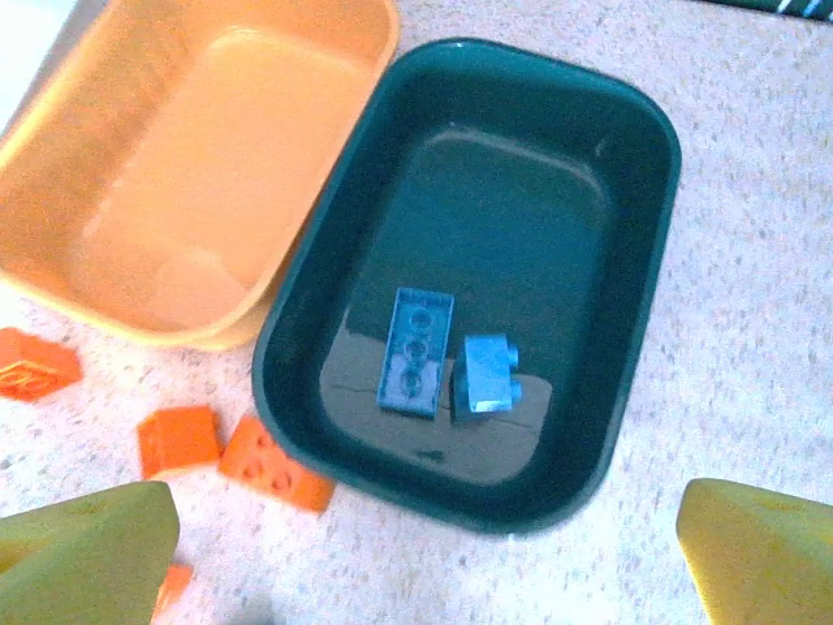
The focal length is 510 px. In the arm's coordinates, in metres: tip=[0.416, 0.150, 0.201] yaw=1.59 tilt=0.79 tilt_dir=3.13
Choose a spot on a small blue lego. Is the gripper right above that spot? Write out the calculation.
Small blue lego: pixel (421, 324)
Spot straight below the gripper: (417, 498)
Gap right in the picture: about 0.003 m
Gap up in the picture: about 0.089 m
Picture right, in the arm's axes = (cos(yaw), sin(yaw)) = (cos(1.59), sin(1.59)) = (-0.019, 1.000)
Picture up, in the arm's axes = (-sin(yaw), cos(yaw)) = (-1.000, -0.019)
Move = gap right * picture right + gap up * picture up = 0.003 * (-0.019, 1.000) + 0.089 * (-1.000, -0.019) = (-0.089, 0.001) m
Target = tip + move = (0.416, 0.150) + (-0.089, 0.001) = (0.327, 0.151) m
Length of the move = sqrt((-0.089)^2 + 0.001^2) = 0.089 m
Lined up (within 0.02 m)? 0.089 >= 0.02, so no
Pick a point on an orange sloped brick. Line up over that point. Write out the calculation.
Orange sloped brick: pixel (253, 461)
Spot straight below the gripper: (417, 498)
Gap right in the picture: about -0.083 m
Gap up in the picture: about 0.018 m
Picture right, in the arm's axes = (cos(yaw), sin(yaw)) = (cos(1.59), sin(1.59)) = (-0.019, 1.000)
Picture up, in the arm's axes = (-sin(yaw), cos(yaw)) = (-1.000, -0.019)
Move = gap right * picture right + gap up * picture up = -0.083 * (-0.019, 1.000) + 0.018 * (-1.000, -0.019) = (-0.016, -0.083) m
Target = tip + move = (0.416, 0.150) + (-0.016, -0.083) = (0.400, 0.067) m
Length of the move = sqrt((-0.016)^2 + (-0.083)^2) = 0.085 m
Lined up before the move (within 0.02 m)? 0.085 >= 0.02, so no
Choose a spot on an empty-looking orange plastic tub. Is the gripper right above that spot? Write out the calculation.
Empty-looking orange plastic tub: pixel (165, 166)
Spot straight below the gripper: (417, 498)
Gap right in the picture: about -0.160 m
Gap up in the picture: about 0.202 m
Picture right, in the arm's axes = (cos(yaw), sin(yaw)) = (cos(1.59), sin(1.59)) = (-0.019, 1.000)
Picture up, in the arm's axes = (-sin(yaw), cos(yaw)) = (-1.000, -0.019)
Move = gap right * picture right + gap up * picture up = -0.160 * (-0.019, 1.000) + 0.202 * (-1.000, -0.019) = (-0.199, -0.164) m
Target = tip + move = (0.416, 0.150) + (-0.199, -0.164) = (0.217, -0.014) m
Length of the move = sqrt((-0.199)^2 + (-0.164)^2) = 0.258 m
Lined up (within 0.02 m)? 0.258 >= 0.02, so no
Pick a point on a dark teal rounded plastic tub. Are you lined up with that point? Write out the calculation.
Dark teal rounded plastic tub: pixel (504, 176)
Spot straight below the gripper: (417, 498)
Gap right in the picture: about 0.058 m
Gap up in the picture: about 0.193 m
Picture right, in the arm's axes = (cos(yaw), sin(yaw)) = (cos(1.59), sin(1.59)) = (-0.019, 1.000)
Picture up, in the arm's axes = (-sin(yaw), cos(yaw)) = (-1.000, -0.019)
Move = gap right * picture right + gap up * picture up = 0.058 * (-0.019, 1.000) + 0.193 * (-1.000, -0.019) = (-0.194, 0.054) m
Target = tip + move = (0.416, 0.150) + (-0.194, 0.054) = (0.222, 0.204) m
Length of the move = sqrt((-0.194)^2 + 0.054^2) = 0.201 m
Lined up (within 0.02 m)? 0.201 >= 0.02, so no
